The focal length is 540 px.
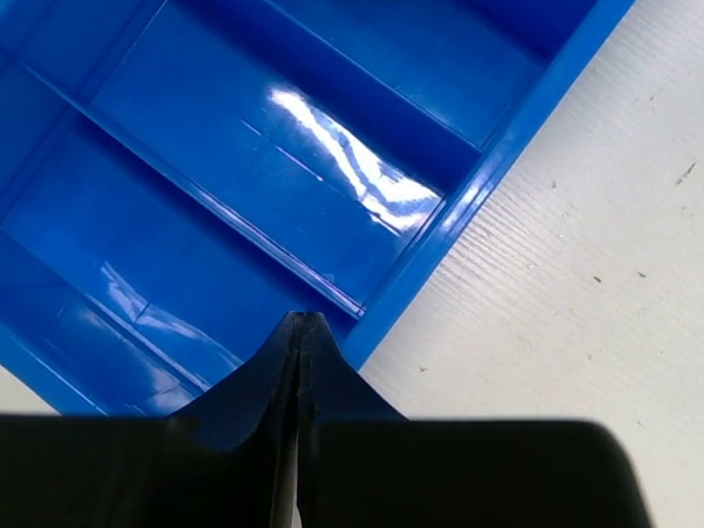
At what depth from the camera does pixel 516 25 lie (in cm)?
26.7

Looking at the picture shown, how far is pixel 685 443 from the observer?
26.8 cm

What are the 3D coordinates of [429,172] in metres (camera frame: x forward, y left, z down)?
(0.266, -0.038, -0.045)

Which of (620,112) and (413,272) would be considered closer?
(413,272)

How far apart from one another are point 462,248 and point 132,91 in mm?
188

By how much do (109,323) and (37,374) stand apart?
0.074 metres

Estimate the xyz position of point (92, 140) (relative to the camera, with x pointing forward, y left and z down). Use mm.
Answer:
(273, 135, -64)

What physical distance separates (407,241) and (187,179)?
11.6 cm

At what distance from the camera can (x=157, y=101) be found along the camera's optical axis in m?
0.274

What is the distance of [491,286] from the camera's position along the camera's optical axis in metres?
0.271

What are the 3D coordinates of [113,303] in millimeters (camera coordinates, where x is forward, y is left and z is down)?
(271, 123, 20)

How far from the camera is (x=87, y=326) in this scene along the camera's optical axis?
246mm

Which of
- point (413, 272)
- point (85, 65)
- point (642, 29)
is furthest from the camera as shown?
point (642, 29)

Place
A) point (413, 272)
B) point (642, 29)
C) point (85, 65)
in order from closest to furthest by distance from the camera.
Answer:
point (413, 272) < point (85, 65) < point (642, 29)

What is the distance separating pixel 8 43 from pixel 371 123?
15.9 cm

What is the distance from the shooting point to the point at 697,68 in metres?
0.274

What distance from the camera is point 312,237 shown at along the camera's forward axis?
271 millimetres

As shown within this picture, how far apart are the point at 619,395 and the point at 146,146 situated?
0.882ft

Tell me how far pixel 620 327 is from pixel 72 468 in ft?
0.926

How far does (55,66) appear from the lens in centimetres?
23.7

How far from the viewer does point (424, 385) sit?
271mm

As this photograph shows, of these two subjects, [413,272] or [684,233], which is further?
[684,233]

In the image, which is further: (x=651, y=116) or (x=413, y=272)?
(x=651, y=116)
